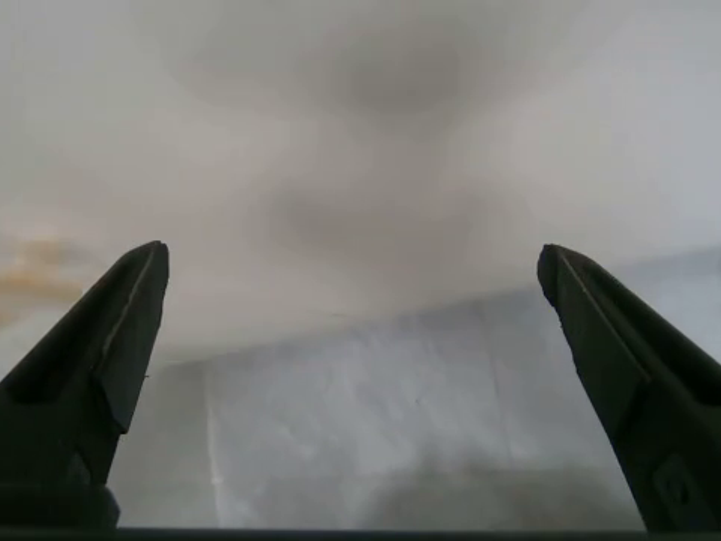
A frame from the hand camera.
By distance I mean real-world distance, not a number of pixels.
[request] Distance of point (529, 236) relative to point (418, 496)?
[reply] ~489mm
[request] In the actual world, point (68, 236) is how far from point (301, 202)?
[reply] ~135mm
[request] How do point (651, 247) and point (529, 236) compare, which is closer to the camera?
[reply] point (529, 236)
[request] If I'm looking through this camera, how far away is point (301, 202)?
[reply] ~276mm
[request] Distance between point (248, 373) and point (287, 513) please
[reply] ~255mm
